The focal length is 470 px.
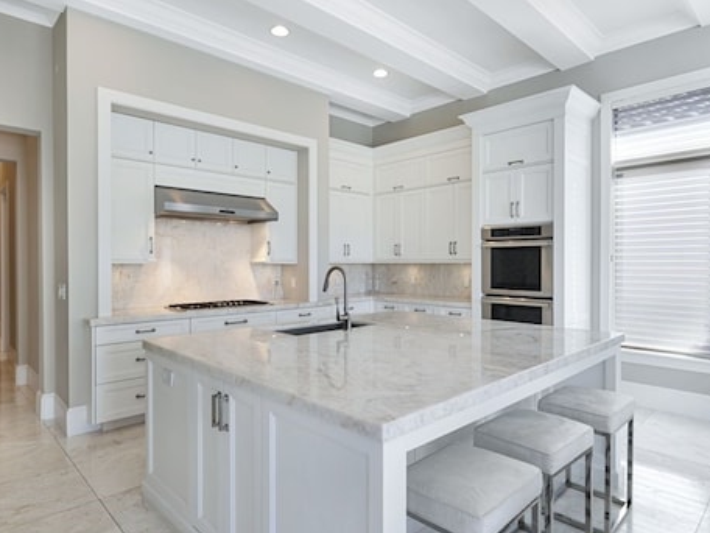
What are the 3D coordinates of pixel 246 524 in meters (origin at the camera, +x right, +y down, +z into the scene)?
(-0.39, 0.93, 1.69)

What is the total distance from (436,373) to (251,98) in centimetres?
367

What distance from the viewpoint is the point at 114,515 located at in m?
2.37

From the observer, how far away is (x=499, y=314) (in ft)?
14.6

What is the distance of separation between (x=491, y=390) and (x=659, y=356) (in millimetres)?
3303

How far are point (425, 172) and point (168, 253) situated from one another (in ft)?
9.56

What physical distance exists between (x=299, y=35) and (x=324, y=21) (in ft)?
2.29

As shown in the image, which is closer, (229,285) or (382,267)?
(229,285)

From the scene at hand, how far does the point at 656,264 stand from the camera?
4008 millimetres

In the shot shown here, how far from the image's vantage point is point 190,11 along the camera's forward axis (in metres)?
3.82

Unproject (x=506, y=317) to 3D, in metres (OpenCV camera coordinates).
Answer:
(1.44, 0.48, 4.40)

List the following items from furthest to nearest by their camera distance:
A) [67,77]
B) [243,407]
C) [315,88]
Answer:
[315,88] > [67,77] > [243,407]

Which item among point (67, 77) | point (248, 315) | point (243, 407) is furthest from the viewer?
point (248, 315)

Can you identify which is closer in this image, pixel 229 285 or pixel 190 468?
pixel 190 468

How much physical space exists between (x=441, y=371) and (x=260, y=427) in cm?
66

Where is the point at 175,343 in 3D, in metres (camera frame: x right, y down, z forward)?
(-0.84, 0.36, 2.19)

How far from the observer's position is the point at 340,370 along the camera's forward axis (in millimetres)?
1685

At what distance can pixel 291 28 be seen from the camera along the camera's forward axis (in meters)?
4.07

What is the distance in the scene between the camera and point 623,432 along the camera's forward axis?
9.14 feet

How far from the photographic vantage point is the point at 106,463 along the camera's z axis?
2.99 metres

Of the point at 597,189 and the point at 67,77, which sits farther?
the point at 597,189

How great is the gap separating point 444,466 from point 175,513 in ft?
4.53

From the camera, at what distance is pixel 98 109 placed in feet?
11.7
